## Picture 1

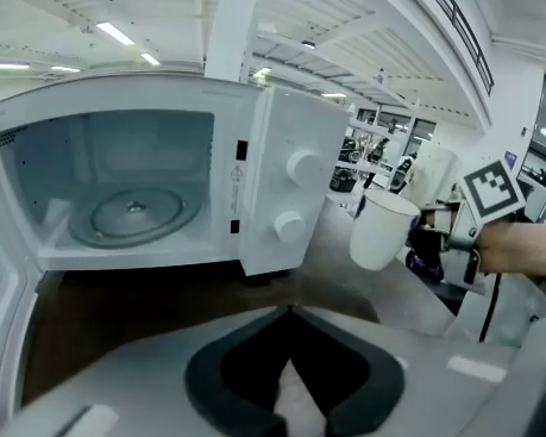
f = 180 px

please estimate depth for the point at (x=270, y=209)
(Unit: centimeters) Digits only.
20.9

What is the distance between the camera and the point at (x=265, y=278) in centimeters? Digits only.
27.0

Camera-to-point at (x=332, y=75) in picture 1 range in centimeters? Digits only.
145.5

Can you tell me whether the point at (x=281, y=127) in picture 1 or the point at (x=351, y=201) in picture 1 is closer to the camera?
point at (x=281, y=127) in picture 1

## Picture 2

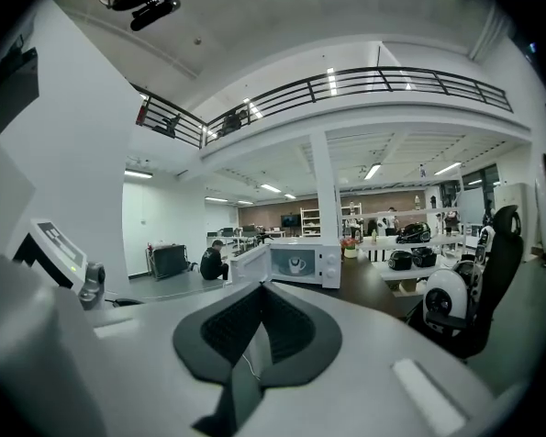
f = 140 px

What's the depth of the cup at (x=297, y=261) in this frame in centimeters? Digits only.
81.3

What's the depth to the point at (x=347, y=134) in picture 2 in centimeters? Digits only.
169.0

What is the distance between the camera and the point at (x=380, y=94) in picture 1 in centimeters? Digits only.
148.2

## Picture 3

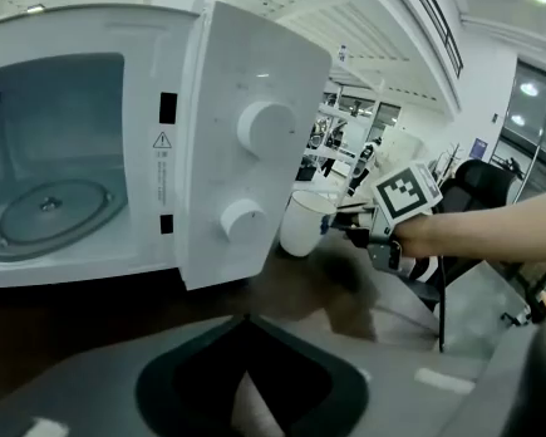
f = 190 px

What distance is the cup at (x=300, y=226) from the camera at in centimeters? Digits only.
29.4

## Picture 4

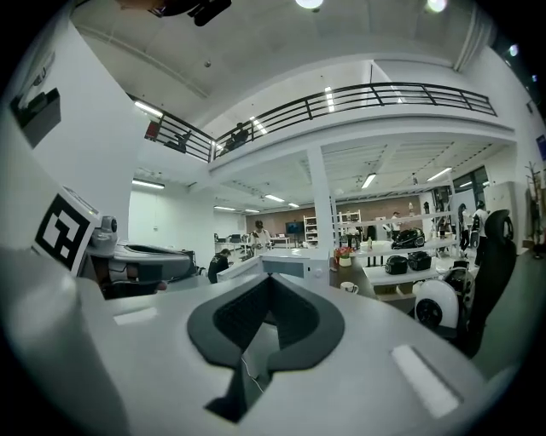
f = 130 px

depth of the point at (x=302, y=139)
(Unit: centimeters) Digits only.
180.3

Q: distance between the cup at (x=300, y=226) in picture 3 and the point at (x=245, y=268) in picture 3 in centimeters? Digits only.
12.4

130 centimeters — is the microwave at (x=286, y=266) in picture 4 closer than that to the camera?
yes

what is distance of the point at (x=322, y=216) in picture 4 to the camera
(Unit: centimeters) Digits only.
164.2

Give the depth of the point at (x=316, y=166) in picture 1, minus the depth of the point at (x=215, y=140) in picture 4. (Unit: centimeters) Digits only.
-284.6

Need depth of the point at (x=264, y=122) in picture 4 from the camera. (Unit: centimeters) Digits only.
237.0

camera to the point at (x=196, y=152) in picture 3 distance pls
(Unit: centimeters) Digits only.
12.0

